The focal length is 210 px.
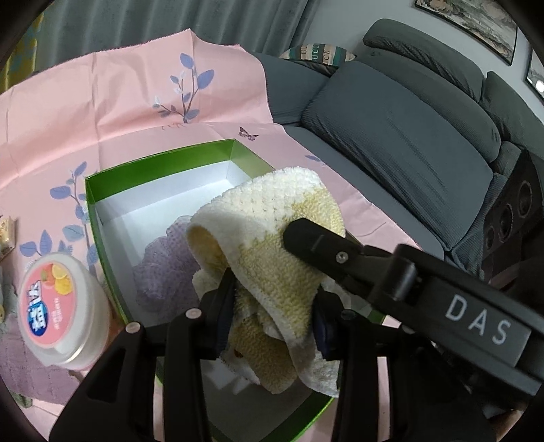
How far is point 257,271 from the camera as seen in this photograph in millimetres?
92

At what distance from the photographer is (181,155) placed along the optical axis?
0.728ft

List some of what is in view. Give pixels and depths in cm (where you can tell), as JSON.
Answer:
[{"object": "pale purple knitted cloth", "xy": [163, 268], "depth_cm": 16.4}, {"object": "grey sofa", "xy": [408, 136], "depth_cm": 47.6}, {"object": "pink fruit-printed lid", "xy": [56, 302]}]

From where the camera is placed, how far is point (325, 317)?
75 mm

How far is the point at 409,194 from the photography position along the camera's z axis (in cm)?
48.8

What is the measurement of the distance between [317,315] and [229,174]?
0.26 metres

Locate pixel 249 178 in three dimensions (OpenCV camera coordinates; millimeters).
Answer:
(-31, -58, 273)

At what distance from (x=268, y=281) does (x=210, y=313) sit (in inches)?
1.17

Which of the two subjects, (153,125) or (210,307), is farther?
(153,125)

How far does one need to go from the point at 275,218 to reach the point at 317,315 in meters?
0.05

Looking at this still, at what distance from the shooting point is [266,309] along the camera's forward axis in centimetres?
8.9

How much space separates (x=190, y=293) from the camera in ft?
0.53

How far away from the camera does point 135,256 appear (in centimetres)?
18.3

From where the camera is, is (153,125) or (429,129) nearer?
(153,125)

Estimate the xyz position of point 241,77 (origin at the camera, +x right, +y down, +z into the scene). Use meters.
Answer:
(-0.081, -0.385, 0.452)

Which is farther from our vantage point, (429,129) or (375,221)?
(429,129)

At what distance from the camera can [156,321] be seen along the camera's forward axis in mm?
150

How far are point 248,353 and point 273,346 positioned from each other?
0.01 metres
